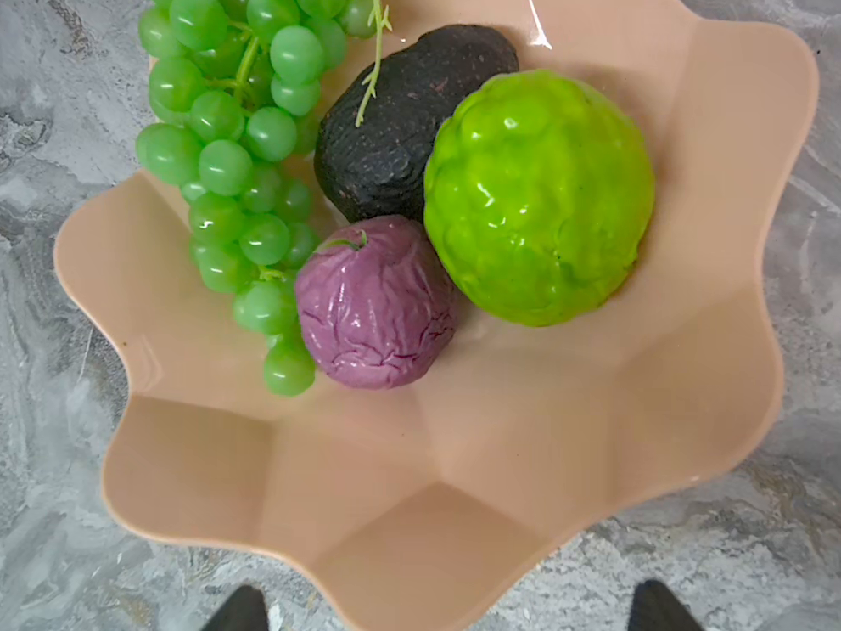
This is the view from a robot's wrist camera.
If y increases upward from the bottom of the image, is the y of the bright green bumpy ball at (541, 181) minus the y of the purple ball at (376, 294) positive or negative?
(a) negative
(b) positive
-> b
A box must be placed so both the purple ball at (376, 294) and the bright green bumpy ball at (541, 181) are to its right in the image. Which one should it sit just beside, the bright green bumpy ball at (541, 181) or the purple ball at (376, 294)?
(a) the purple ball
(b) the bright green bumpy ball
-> a
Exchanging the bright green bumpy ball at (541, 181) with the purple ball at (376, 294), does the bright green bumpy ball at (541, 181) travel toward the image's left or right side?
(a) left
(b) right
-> a
